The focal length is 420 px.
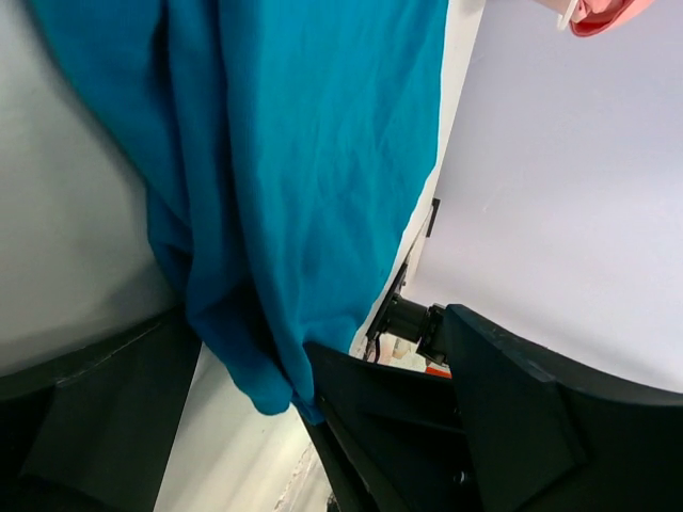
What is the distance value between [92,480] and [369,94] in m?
0.175

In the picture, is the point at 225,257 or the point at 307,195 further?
the point at 307,195

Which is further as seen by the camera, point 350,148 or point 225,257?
point 350,148

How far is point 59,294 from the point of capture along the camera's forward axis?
93 mm

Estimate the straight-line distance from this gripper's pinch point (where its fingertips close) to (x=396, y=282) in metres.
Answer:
0.536

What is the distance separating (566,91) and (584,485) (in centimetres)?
75.7

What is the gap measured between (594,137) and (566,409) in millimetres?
775

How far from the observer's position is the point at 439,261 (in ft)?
3.182

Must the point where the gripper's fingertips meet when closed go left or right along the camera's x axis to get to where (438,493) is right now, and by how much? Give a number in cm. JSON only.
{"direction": "right", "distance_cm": 4.1}

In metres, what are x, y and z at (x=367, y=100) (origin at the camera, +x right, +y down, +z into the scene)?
(0.014, -0.074, 0.191)

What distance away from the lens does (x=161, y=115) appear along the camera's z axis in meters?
0.091

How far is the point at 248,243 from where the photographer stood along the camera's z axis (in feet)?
0.386

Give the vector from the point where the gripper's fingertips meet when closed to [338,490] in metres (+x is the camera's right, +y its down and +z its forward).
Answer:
(0.006, 0.073, 0.015)

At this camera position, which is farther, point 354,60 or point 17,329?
point 354,60

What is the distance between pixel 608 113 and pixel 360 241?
66.1cm

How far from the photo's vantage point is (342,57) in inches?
5.98

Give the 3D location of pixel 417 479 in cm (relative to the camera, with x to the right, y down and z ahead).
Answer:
(2.8, 7.6, 14.5)

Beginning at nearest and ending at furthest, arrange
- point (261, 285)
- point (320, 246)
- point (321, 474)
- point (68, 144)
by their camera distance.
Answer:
point (68, 144) < point (261, 285) < point (320, 246) < point (321, 474)

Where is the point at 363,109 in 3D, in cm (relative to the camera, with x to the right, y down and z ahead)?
(1.2, -7.0, 18.9)

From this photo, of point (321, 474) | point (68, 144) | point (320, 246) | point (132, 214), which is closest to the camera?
point (68, 144)

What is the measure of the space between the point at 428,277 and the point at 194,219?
941 mm

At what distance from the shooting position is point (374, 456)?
0.483 feet

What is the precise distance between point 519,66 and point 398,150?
0.566m

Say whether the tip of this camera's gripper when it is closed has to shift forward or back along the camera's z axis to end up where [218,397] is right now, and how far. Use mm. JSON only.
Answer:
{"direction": "forward", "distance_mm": 42}

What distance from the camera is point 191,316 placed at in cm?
12.6

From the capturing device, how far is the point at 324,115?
152mm

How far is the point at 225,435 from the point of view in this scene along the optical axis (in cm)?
21.6
